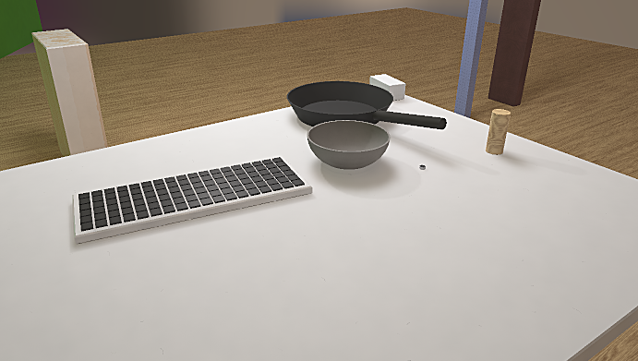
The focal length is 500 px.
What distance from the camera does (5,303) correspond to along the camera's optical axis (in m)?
0.58

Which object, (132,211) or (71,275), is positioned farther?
(132,211)

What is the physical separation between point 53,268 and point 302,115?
0.59 m

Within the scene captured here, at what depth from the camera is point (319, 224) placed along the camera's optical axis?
2.422 feet

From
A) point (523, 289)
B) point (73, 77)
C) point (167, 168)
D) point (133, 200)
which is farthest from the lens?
point (73, 77)

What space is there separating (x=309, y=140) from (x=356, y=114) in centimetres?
18.9

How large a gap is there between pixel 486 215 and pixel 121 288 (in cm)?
52.5

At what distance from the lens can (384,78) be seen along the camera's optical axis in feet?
4.16

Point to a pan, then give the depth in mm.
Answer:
[351, 102], 1215 mm

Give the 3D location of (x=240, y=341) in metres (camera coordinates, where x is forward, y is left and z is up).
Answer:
(0.534, 0.084, -0.171)

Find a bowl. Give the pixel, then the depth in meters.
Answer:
[348, 141], 0.971 meters

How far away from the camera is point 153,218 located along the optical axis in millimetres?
722

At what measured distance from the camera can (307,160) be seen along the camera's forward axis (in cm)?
93.5

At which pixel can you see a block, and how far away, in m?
(390, 85), 1.219 m

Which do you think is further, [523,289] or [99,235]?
[99,235]

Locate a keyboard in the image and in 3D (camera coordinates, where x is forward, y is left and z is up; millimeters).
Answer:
[183, 198], at (769, 210, -27)

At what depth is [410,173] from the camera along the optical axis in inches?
35.10

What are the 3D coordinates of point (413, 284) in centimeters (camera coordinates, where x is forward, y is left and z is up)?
(62.1, -11.5, -12.8)

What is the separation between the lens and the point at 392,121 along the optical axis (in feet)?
3.32

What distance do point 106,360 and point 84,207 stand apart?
30.5 cm

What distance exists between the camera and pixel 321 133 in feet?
3.14
